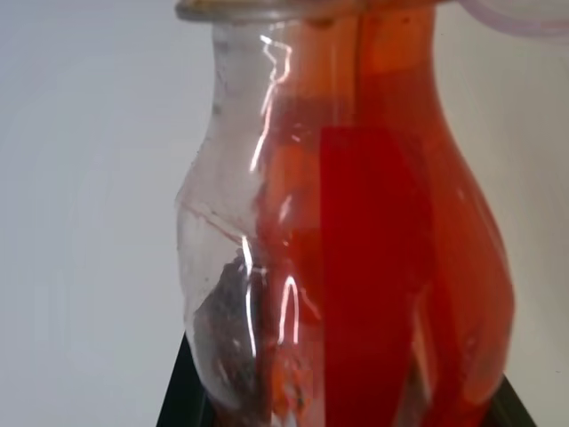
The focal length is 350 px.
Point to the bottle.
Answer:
(373, 267)

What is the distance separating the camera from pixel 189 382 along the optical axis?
0.195ft

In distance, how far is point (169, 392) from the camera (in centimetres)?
6.1

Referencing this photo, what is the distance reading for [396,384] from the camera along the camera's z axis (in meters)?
0.058

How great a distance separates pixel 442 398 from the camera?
0.058 m

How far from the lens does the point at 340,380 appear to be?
61mm

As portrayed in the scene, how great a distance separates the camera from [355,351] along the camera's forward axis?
66mm

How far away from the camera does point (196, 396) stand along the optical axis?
0.057 meters
